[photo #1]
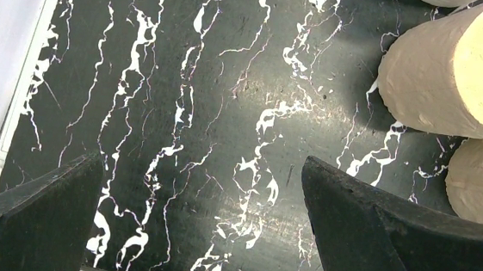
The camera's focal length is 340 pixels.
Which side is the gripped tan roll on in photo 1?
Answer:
right
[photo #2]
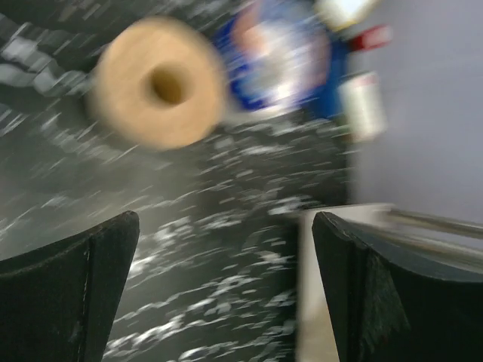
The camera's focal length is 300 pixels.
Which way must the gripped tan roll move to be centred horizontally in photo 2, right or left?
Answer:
right
